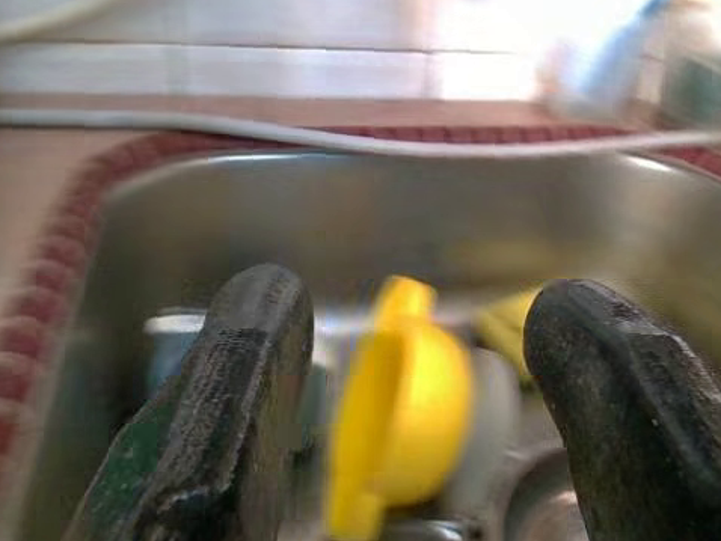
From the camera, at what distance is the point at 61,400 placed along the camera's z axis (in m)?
0.208

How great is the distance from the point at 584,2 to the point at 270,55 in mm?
227

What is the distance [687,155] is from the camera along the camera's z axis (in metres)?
0.424

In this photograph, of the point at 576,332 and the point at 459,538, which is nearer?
the point at 576,332

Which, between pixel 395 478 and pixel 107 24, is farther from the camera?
pixel 107 24

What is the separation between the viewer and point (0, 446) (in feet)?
0.569

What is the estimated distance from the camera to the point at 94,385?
24.9 cm

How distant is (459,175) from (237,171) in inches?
5.84

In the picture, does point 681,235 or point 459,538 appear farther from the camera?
point 681,235

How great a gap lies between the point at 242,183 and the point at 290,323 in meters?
0.307

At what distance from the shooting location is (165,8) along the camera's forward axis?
0.401 meters

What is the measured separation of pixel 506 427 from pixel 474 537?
6.1cm

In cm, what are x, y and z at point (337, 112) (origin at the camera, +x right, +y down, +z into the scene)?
(-1.7, -11.4, 43.3)

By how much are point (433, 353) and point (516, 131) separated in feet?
0.647

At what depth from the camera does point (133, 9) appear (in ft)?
1.300

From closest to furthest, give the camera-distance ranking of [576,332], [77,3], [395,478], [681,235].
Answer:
1. [576,332]
2. [395,478]
3. [77,3]
4. [681,235]

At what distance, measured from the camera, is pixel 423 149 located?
15.49 inches

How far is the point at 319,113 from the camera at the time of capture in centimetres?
42.7

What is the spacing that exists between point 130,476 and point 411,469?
26.4cm

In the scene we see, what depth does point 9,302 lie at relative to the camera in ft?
0.729

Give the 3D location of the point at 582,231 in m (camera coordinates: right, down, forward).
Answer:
(0.171, -0.031, 0.464)

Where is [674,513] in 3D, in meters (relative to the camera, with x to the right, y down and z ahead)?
(0.032, 0.025, 0.061)

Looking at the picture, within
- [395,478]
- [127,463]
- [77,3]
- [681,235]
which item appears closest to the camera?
[127,463]
